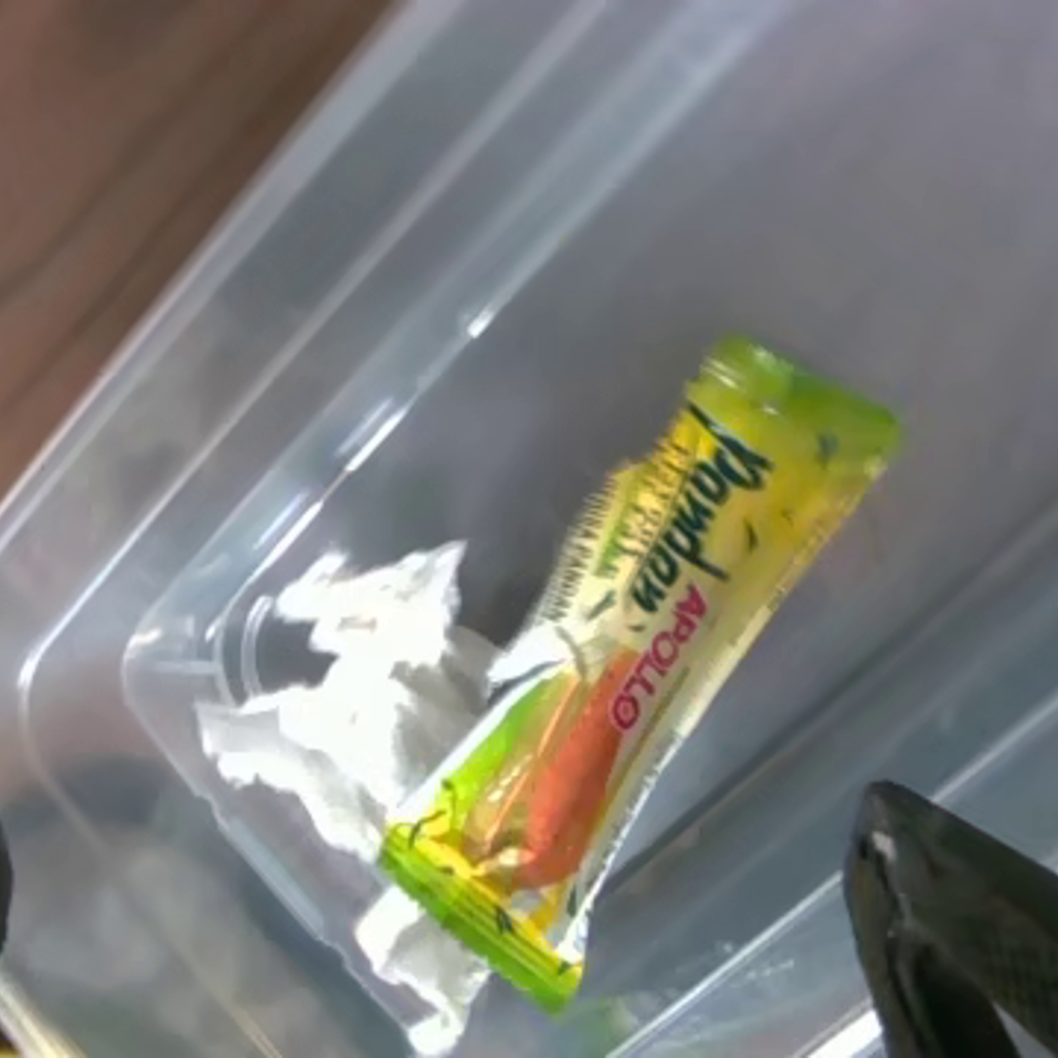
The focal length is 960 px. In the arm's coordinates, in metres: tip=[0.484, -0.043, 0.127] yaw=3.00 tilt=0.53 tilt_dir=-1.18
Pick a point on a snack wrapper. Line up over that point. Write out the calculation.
Snack wrapper: at (706, 524)
Going straight down, the gripper lands at: (547, 717)
Gap right in the image ~ 0.029 m
Gap up in the image ~ 0.037 m
Image right, in the arm's axes = (cos(yaw), sin(yaw)) = (cos(3.00), sin(3.00)) = (-0.990, 0.141)
Image up, in the arm's axes = (-sin(yaw), cos(yaw)) = (-0.141, -0.990)
Move = gap right * image right + gap up * image up = 0.029 * (-0.990, 0.141) + 0.037 * (-0.141, -0.990) = (-0.034, -0.033) m
New position = tip + move = (0.484, -0.043) + (-0.034, -0.033) = (0.450, -0.076) m
Distance to move = sqrt((-0.034)**2 + (-0.033)**2) = 0.047 m
Lined up already (within 0.02 m)? 0.047 >= 0.02, so no
